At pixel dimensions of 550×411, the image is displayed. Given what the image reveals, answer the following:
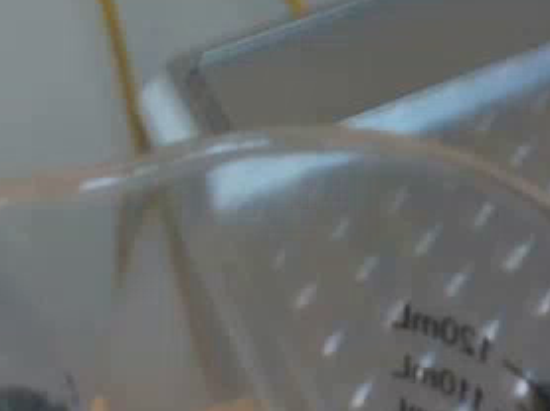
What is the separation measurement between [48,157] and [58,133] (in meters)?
0.023

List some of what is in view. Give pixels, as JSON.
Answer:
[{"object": "measuring glass", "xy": [412, 297]}]

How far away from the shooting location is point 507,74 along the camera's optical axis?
0.340 meters

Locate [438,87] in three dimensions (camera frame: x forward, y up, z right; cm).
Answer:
(34.2, 3.4, 4.6)

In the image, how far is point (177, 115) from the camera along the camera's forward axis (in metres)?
0.365

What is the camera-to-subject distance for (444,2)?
0.382m

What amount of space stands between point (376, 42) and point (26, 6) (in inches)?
25.38

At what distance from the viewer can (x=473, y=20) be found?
1.217ft

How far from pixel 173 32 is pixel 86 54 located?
2.99 inches

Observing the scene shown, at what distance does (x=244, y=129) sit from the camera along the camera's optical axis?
350 millimetres

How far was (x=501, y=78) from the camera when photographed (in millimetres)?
340

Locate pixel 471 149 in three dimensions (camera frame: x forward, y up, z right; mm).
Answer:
(327, 15, 54)

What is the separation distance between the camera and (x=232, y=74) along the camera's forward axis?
0.372m

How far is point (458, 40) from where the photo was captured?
36.5 cm
